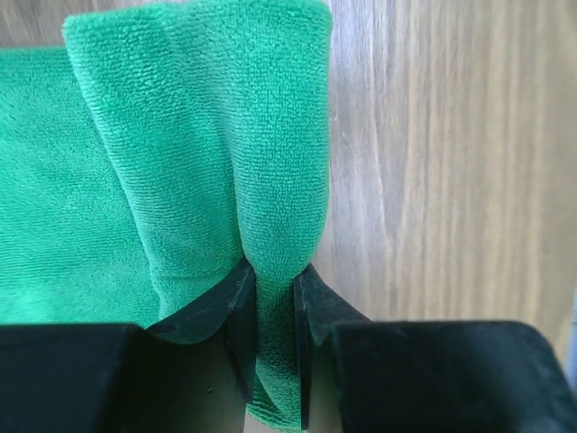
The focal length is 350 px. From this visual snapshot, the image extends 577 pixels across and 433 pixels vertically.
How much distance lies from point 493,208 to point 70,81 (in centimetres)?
19.4

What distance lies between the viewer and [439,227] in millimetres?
173

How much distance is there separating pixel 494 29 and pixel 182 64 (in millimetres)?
138

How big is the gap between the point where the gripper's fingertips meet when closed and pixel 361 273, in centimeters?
4.7

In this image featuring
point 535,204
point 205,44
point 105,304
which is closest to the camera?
point 205,44

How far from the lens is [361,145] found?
158 millimetres

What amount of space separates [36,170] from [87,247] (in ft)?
0.116

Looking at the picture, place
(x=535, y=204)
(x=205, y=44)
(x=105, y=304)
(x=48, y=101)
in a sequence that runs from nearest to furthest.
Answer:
(x=205, y=44), (x=48, y=101), (x=105, y=304), (x=535, y=204)

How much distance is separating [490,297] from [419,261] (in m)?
0.048

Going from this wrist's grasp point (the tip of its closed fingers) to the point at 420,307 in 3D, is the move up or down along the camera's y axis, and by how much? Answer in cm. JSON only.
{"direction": "down", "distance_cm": 2.8}

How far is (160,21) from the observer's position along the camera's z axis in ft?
0.331

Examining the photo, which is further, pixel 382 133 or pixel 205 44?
pixel 382 133

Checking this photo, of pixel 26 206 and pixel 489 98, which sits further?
pixel 489 98

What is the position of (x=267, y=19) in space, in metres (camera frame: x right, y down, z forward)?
(-0.007, -0.057, 0.098)

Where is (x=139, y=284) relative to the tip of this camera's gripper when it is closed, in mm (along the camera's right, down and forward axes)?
(-60, 11, 2)

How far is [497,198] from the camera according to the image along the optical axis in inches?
6.85

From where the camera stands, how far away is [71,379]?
0.030m

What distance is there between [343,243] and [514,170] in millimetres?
92

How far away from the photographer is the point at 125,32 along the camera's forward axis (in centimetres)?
10.1

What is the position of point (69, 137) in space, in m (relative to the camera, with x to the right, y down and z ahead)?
(-0.085, -0.032, 0.134)

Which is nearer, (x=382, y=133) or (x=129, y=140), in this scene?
(x=129, y=140)

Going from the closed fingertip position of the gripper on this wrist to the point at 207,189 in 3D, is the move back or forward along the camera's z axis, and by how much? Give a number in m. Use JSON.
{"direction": "back", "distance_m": 0.024}

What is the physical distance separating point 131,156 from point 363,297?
0.402 feet

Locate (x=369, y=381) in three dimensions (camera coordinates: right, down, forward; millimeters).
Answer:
(7, 14, 30)

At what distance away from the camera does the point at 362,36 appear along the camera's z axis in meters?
0.148

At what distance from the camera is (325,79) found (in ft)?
0.354

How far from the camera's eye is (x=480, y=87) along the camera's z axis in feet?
0.525
